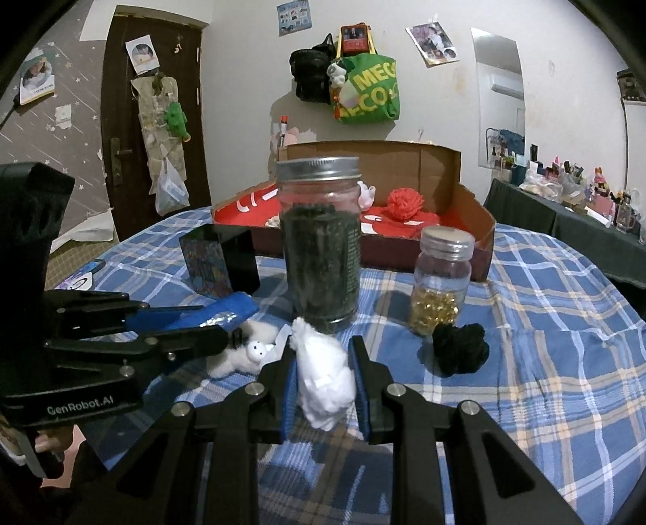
(1) Compute the depth of the white fluffy wad at pixel 325,376 in camera coordinates. Use cm. Leave out the unit.
Solution: 9.1
(2) Work out how far the small white plush at pixel 246,355 is from the camera's viewpoint. Use cm. Leave out the unit.
Solution: 15.2
(3) the depth at the black pom-pom at pixel 460,349 (cm)? Leave out the unit.
Solution: 13.6
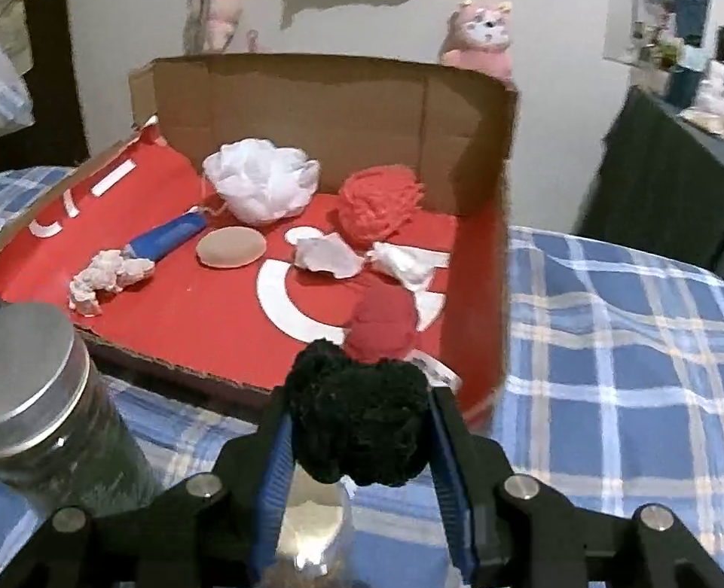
(4) Compute the depth of the metal lid at pixel 19,386 in camera coordinates. Use cm. Leave out the unit.
Solution: 10.3
(5) Work out how far the point at 717,202 is from the camera's viewpoint. Use cm. Leave out the unit.
Solution: 58.6
(6) the depth at the point at 667,355 (cm)? Leave out the unit.
Solution: 28.1
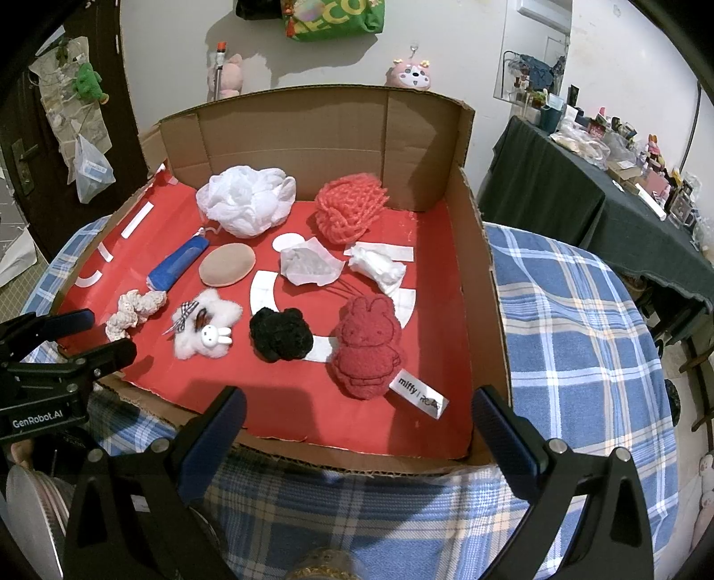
(7) Compute the depth of the red bunny plush at pixel 365,345 in camera coordinates. Use cm. Leave out the unit.
Solution: 15.9
(8) Work out how far the point at 309,417 is from the camera's viewpoint. Use cm. Leave out the unit.
Solution: 15.8
(9) the depth at the point at 379,471 (cm)? Leave out the unit.
Solution: 10.9
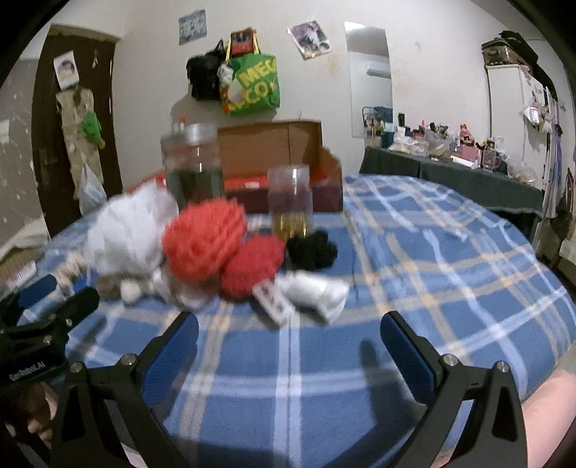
(10) Compute the depth of the point at 339,83 in camera coordinates. Use cm. Leave out the unit.
Solution: 106.3
(11) Work out how far the cluttered dark-covered table at pixel 450,169 is from the camera's viewpoint. Use cm. Leave out the unit.
Solution: 67.6
(12) the depth at the white pouf at pixel 126,230 (cm)? Leave out the unit.
Solution: 13.6
